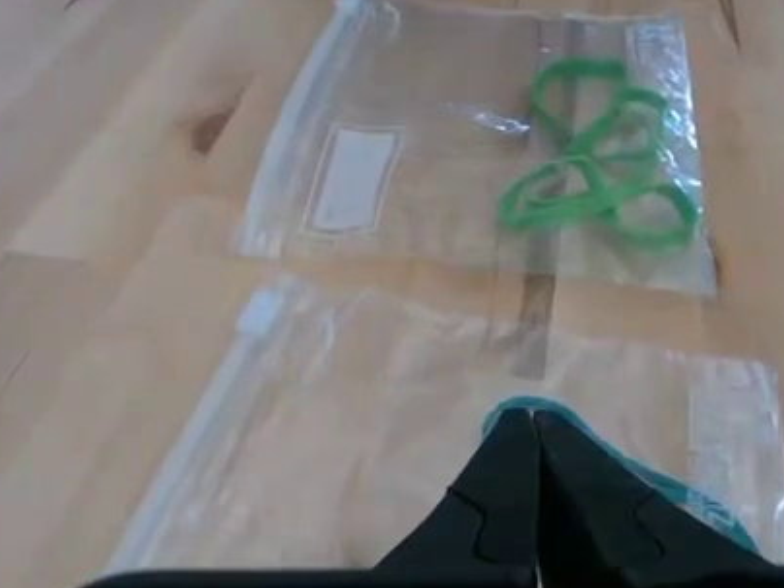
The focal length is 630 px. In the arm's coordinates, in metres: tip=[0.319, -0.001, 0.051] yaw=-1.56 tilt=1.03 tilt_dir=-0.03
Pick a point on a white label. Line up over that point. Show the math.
White label: pixel (358, 158)
Going straight down, the gripper lands at: (502, 557)
Gap right in the picture ≈ -0.050 m
Gap up in the picture ≈ 0.147 m
Picture right, in the arm's axes = (cos(yaw), sin(yaw)) = (cos(-1.56), sin(-1.56)) = (0.011, -1.000)
Picture up, in the arm's axes = (-sin(yaw), cos(yaw)) = (1.000, 0.011)
Move = gap right × picture right + gap up × picture up = -0.050 × (0.011, -1.000) + 0.147 × (1.000, 0.011) = (0.146, 0.052) m
Target = tip + move = (0.319, -0.001) + (0.146, 0.052) = (0.465, 0.051) m
Length of the move = √(0.146² + 0.052²) = 0.155 m
Lined up already (within 0.02 m)? 0.155 ≥ 0.02, so no
